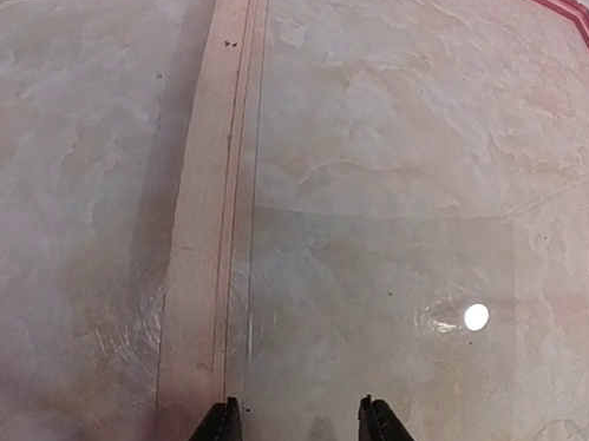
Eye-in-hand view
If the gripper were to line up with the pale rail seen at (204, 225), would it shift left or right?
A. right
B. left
B.
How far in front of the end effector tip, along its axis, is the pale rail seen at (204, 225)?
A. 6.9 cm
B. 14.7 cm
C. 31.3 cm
A.
